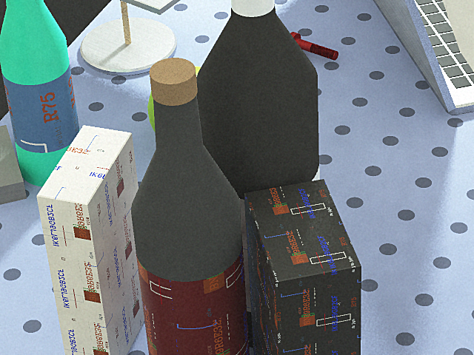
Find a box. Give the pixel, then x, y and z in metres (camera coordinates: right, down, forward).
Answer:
(93, 242), at (-0.104, 0.047, 1.033)

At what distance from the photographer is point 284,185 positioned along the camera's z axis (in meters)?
1.039

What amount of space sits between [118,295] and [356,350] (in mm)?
200

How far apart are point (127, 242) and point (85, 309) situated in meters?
0.061

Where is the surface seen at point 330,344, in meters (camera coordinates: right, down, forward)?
(0.066, 0.117, 1.001)

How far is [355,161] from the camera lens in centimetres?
132.1

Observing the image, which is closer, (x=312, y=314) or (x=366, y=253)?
(x=312, y=314)

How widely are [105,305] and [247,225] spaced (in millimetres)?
131

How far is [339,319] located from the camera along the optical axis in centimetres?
98.8

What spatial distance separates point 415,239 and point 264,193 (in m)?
0.253

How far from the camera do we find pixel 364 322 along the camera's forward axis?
115.9 centimetres

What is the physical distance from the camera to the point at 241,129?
3.295ft

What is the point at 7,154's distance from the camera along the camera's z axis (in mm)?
1323

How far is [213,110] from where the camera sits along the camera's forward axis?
1.008m

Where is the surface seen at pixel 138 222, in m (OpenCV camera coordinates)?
(-0.067, 0.031, 0.978)

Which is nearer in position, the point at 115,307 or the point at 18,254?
the point at 115,307

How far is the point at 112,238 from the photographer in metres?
1.070

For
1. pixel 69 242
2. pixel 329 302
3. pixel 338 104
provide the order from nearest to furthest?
1. pixel 329 302
2. pixel 69 242
3. pixel 338 104
